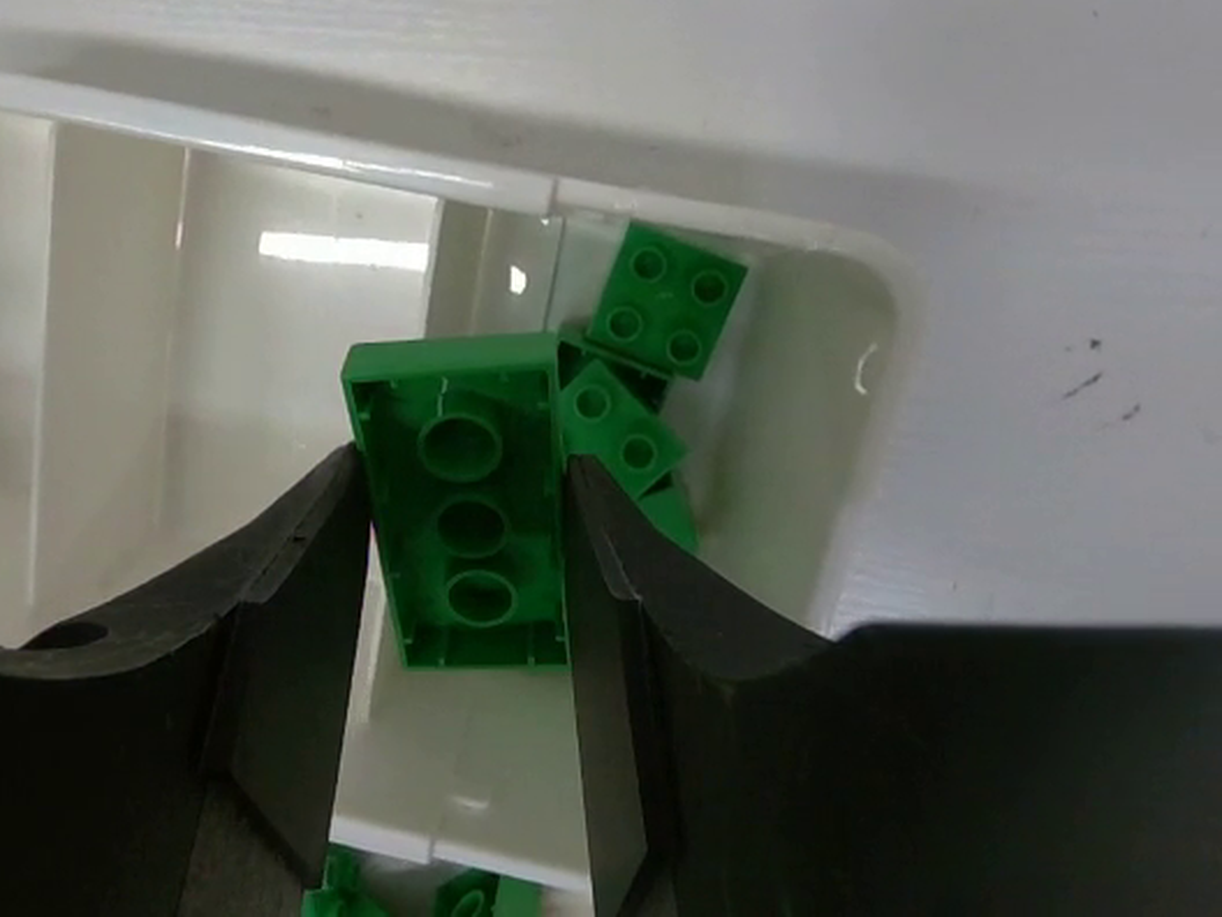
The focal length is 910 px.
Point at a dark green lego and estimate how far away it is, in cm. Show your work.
Position in the image: (670, 297)
Edges: (640, 364), (689, 246)
Apparent size = sqrt((689 - 640)**2 + (364 - 246)**2) = 128 px
Actual size ~ 3.2 cm
Distance = focal length * actual size / apparent size = 910 * 3.2 / 128 = 22.8 cm
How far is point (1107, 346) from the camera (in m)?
0.234
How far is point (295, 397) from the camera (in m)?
0.266
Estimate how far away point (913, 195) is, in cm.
23.2
